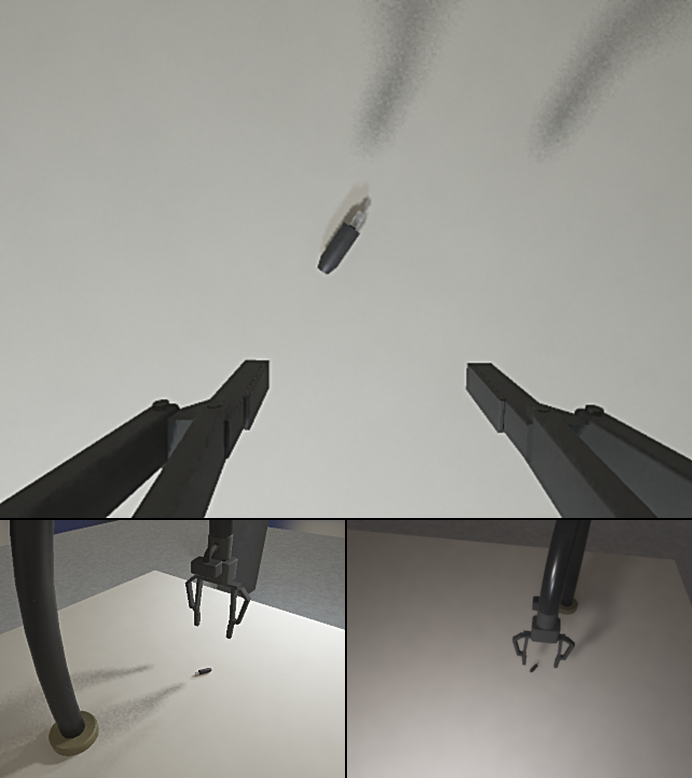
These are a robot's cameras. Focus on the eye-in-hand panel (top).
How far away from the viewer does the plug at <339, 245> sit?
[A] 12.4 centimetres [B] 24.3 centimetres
B
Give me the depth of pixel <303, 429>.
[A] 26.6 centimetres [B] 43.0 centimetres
A
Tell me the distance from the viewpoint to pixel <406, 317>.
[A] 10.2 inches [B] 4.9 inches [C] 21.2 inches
A
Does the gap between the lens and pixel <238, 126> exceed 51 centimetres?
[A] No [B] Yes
A
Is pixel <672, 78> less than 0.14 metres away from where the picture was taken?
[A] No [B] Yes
A
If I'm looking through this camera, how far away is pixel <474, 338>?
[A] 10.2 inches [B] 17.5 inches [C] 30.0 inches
A
